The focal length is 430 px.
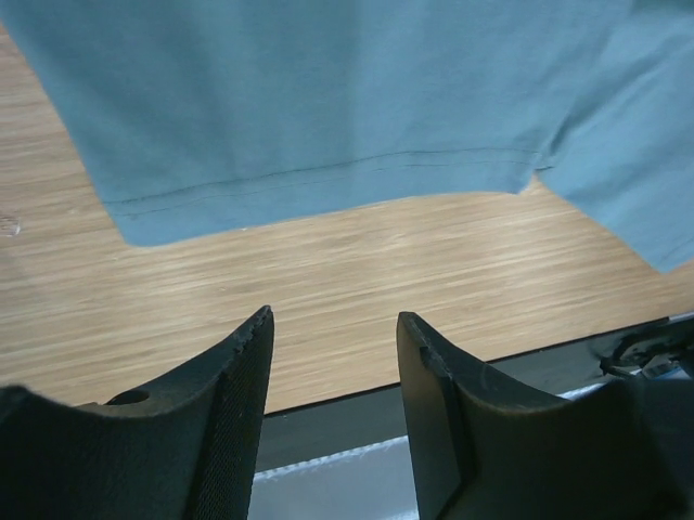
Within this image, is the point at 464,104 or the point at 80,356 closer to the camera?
the point at 464,104

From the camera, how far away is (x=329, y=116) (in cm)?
16.6

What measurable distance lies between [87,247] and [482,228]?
19.6cm

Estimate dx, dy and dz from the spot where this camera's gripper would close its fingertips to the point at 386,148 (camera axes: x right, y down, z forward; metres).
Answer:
(0.020, -0.067, 0.034)

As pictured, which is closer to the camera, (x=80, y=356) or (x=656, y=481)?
(x=656, y=481)

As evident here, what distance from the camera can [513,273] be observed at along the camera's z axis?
27.8 centimetres

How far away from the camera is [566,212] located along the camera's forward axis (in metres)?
0.247

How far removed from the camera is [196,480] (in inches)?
2.59

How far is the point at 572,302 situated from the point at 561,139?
0.566 feet

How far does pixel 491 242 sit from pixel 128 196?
0.622ft

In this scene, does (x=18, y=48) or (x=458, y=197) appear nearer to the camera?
(x=18, y=48)

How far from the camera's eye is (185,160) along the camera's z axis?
165 millimetres

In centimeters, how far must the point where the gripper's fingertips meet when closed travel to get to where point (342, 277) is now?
9.1

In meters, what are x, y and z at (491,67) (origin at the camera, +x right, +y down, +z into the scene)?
(0.057, -0.077, 0.167)

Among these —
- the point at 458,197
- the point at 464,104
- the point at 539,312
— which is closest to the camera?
the point at 464,104

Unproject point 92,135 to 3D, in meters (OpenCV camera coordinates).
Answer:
(-0.090, -0.045, 0.149)

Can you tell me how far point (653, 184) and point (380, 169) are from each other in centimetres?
17.1

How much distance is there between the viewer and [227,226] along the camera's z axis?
7.60 inches

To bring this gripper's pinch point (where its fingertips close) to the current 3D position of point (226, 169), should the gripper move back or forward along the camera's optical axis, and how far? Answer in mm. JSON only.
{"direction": "forward", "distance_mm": 23}

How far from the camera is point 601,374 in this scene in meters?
0.447

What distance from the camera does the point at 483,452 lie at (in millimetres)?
60

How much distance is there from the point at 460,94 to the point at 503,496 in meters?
0.154

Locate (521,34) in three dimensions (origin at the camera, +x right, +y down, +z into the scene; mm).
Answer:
(66, -87, 160)

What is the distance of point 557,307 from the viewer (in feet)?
1.072

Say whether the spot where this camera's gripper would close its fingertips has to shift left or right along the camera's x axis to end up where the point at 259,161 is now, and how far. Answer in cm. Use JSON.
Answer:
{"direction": "left", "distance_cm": 3.3}

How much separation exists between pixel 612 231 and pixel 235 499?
0.891ft

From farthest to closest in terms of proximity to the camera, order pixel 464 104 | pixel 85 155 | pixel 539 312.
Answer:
pixel 539 312 > pixel 464 104 > pixel 85 155
